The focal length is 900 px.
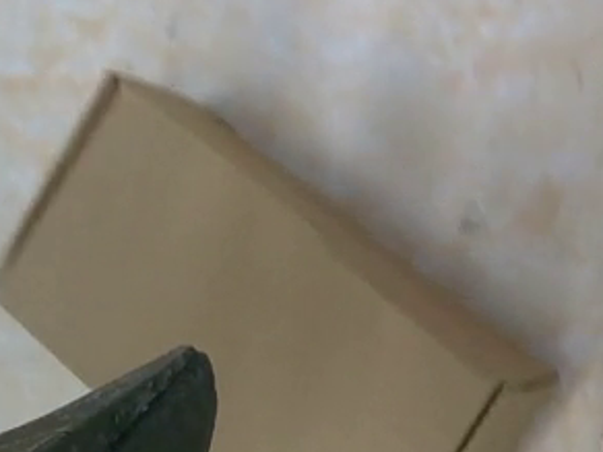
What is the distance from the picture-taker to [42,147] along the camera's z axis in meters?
0.41

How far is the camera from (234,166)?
302mm

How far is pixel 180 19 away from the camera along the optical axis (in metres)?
0.39

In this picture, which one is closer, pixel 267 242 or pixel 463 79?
pixel 267 242

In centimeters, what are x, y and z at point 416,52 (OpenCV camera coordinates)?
(4.3, -6.4, 33.0)

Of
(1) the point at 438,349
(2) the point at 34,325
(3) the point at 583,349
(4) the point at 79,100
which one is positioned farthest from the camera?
(4) the point at 79,100

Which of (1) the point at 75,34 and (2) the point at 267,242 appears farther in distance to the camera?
(1) the point at 75,34

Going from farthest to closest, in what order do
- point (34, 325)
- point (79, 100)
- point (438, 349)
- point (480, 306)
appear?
point (79, 100) → point (34, 325) → point (480, 306) → point (438, 349)

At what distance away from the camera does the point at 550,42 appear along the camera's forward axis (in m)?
0.30

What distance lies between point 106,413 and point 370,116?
23.5 centimetres

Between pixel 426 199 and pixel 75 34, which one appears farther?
pixel 75 34

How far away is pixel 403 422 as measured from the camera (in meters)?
0.26

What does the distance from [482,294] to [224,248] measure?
0.09 metres

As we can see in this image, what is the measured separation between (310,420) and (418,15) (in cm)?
15.2

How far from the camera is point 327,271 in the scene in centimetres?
27.9

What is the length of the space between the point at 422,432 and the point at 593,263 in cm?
8.4

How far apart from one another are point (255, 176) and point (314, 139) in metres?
0.06

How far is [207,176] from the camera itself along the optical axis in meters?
0.31

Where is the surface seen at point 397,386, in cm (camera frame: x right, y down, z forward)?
(2.9, 4.8, 26.5)

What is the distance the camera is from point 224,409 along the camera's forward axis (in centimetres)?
29.5

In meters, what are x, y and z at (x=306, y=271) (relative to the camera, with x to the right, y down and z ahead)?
(0.003, 0.014, 0.283)

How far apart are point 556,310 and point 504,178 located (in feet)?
0.16

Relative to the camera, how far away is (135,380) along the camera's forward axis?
0.424ft
